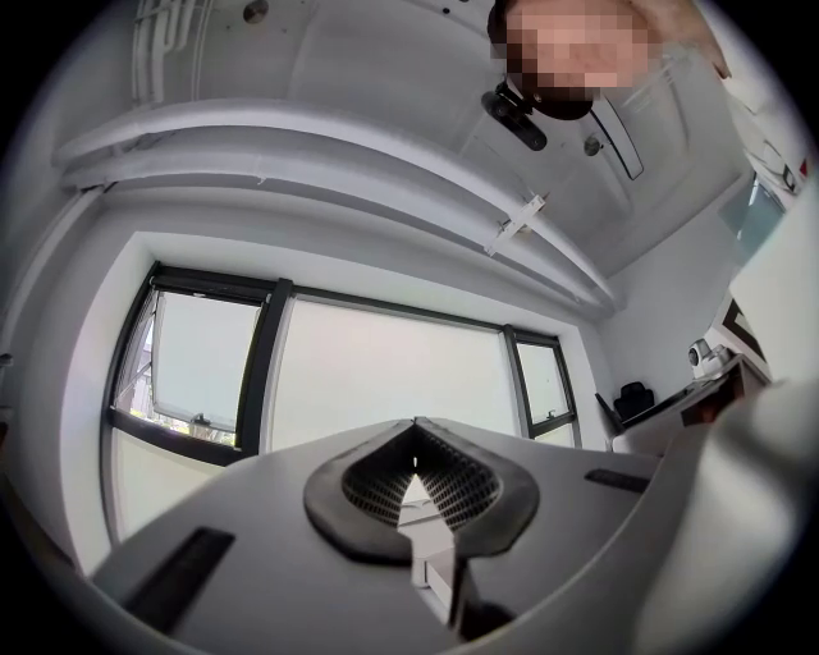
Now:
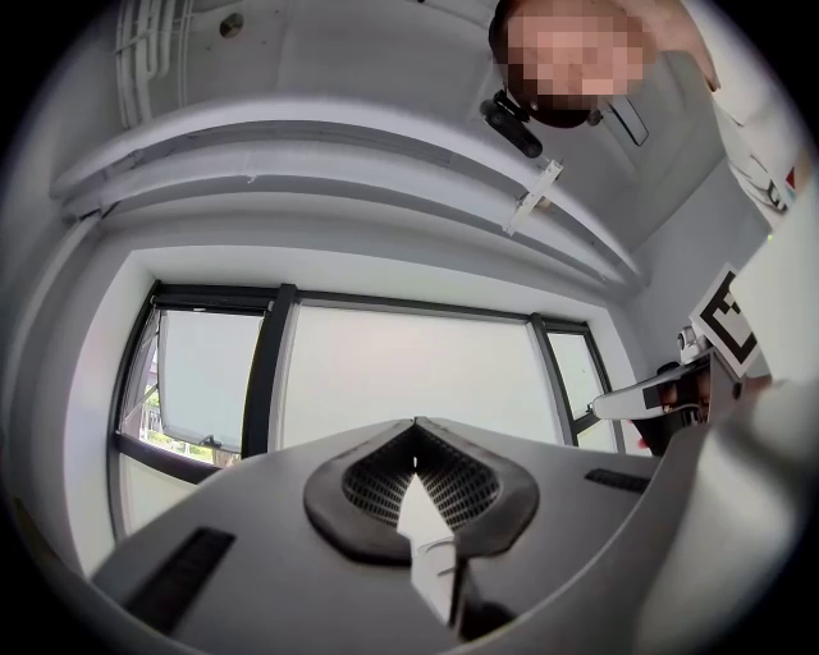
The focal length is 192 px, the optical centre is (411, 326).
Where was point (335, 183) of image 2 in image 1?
[338, 193]
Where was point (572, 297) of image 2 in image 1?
[544, 314]
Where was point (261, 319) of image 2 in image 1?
[259, 309]
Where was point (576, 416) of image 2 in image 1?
[536, 421]
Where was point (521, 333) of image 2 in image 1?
[493, 341]
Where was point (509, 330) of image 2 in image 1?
[483, 338]
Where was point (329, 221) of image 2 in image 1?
[329, 227]
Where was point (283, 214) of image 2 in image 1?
[286, 214]
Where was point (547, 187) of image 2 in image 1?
[529, 217]
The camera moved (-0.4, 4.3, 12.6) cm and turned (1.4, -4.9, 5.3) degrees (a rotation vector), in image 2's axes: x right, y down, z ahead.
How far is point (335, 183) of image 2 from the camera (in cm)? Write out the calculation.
Match in image 1: (338, 193)
Lens distortion: too large to triangulate
Depth ≈ 68.7 cm
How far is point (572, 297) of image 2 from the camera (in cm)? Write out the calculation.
Match in image 1: (544, 314)
Lens distortion: too large to triangulate
Depth ≈ 121.4 cm
